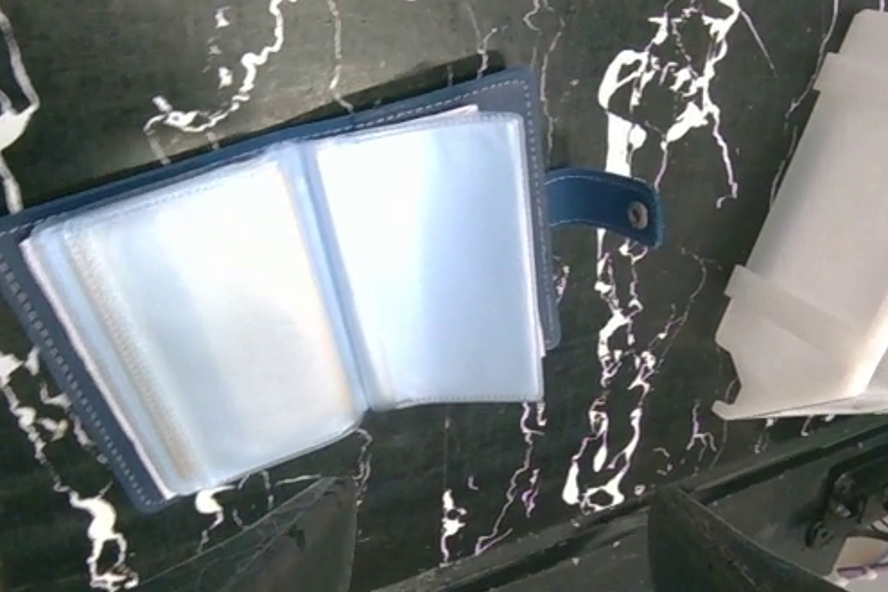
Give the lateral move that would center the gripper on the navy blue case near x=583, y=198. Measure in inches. right: 1.1
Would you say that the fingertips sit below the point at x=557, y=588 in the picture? no
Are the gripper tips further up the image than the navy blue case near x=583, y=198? no
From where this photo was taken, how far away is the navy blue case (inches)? 10.8
